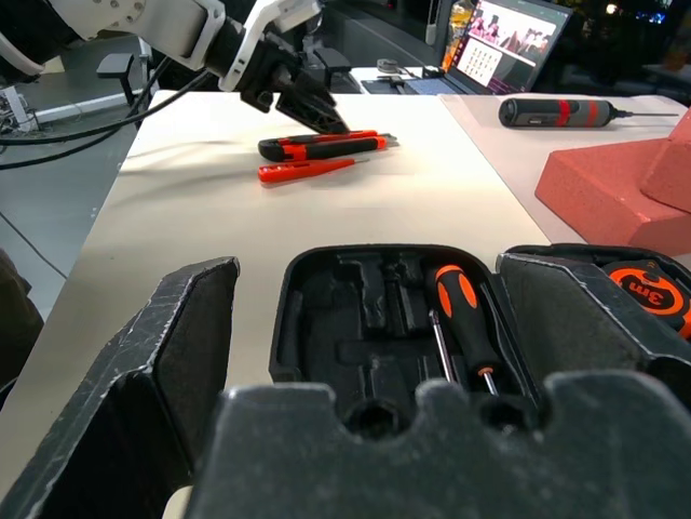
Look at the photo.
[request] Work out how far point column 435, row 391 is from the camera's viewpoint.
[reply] Roughly 5.1 cm
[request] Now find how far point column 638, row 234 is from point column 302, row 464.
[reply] Roughly 35.3 cm
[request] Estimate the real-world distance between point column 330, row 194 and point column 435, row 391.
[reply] Roughly 36.1 cm
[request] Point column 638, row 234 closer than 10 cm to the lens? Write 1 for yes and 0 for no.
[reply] 0
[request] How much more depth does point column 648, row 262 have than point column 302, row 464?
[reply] Roughly 25.1 cm
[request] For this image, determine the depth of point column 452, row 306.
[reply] Roughly 25.8 cm
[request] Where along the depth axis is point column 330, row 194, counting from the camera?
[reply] Roughly 40.3 cm
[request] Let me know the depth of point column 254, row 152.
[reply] Roughly 45.5 cm
